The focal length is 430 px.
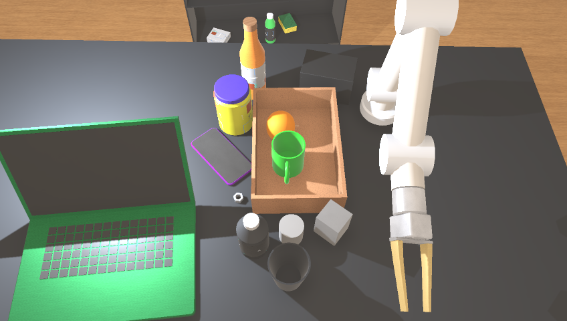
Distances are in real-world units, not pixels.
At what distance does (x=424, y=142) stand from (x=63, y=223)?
0.766m

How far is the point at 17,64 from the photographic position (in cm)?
118.1

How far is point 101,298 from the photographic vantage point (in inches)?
33.19

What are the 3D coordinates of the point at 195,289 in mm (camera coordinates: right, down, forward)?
(-176, 259, 859)

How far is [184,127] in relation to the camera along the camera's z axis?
1.075 meters

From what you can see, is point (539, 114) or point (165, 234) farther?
point (539, 114)

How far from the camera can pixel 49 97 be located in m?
1.122

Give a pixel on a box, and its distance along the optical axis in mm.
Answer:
[329, 73], 1054 mm

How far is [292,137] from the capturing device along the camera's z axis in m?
0.981

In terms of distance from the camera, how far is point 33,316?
2.704 ft

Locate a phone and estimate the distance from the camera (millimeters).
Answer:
(222, 156), 1022 millimeters

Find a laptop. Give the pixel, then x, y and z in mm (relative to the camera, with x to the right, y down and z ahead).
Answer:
(103, 221), at (-388, 132, 928)

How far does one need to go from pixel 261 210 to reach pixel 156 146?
261 millimetres

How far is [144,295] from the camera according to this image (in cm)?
84.6

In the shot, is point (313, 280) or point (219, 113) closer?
point (313, 280)

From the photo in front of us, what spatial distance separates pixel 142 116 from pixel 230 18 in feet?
3.958

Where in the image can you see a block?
(332,222)

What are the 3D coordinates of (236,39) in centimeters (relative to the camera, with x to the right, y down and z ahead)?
(-22.7, -58.4, 206.9)

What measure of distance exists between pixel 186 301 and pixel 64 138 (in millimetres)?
395

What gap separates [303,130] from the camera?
3.508ft

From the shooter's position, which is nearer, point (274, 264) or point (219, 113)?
point (274, 264)
